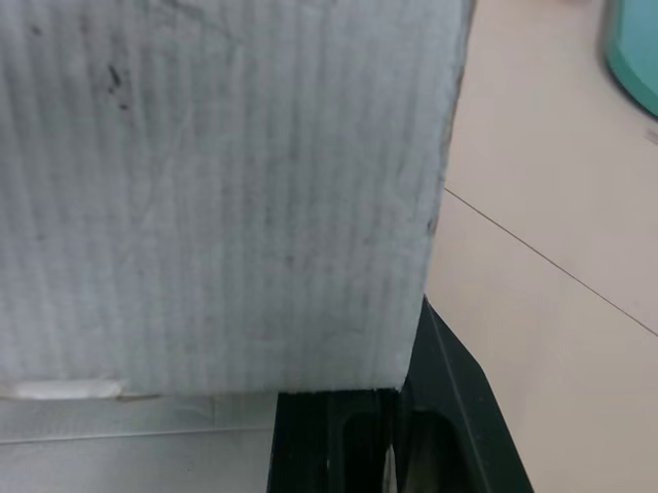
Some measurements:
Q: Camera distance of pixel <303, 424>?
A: Approximately 0.057 meters.
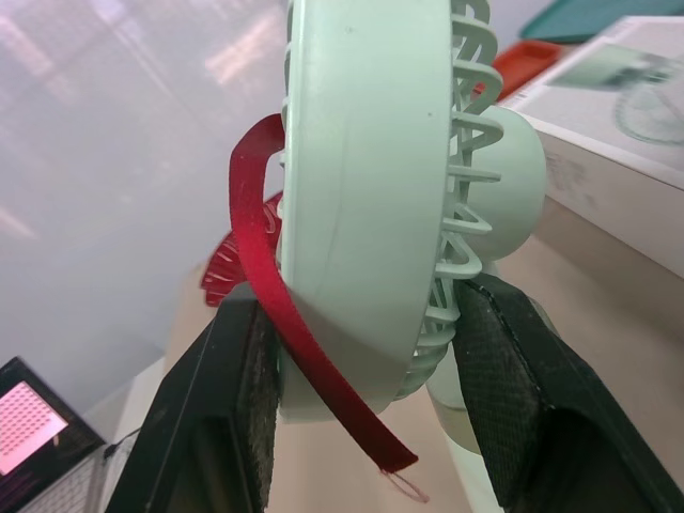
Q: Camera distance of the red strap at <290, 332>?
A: Approximately 0.068 meters.
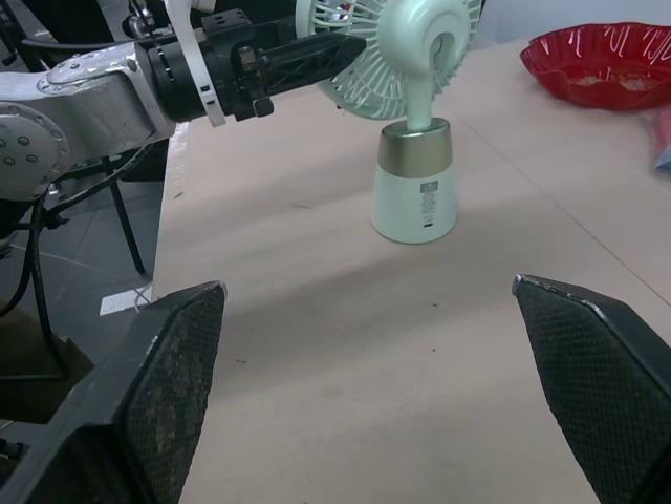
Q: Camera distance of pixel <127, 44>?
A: Approximately 0.243 meters.
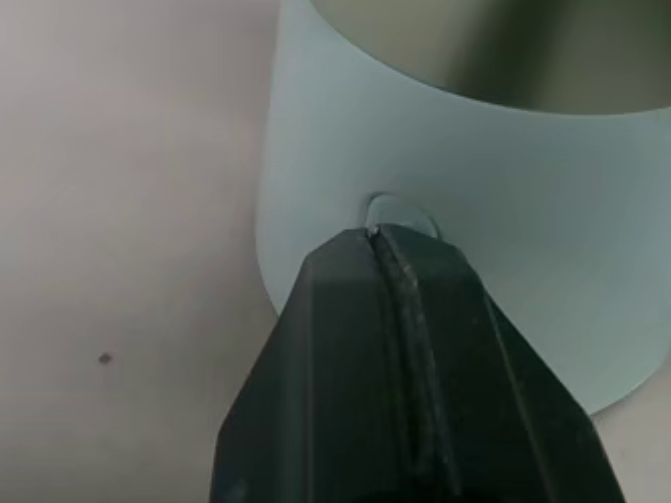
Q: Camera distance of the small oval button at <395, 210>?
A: Approximately 0.098 meters.
